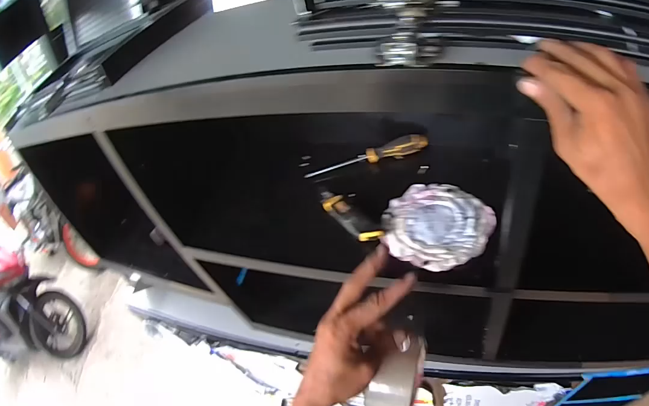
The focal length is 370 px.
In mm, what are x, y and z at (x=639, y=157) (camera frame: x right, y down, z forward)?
(195, -31, 170)

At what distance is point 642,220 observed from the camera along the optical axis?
0.587 feet

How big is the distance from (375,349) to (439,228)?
26.3cm

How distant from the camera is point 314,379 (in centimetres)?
30.4

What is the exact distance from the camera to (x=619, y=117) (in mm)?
167

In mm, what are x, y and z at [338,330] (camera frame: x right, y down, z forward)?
(8, 109, 307)

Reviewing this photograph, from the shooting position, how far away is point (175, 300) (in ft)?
3.403

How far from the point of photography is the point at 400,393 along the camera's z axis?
318mm

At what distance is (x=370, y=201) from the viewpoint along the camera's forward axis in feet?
2.020

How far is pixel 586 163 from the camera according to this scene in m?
0.193

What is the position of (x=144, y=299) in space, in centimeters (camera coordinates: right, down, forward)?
(-67.2, 32.6, 119.2)

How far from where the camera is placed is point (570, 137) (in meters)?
0.202

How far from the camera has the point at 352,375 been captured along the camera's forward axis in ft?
0.975
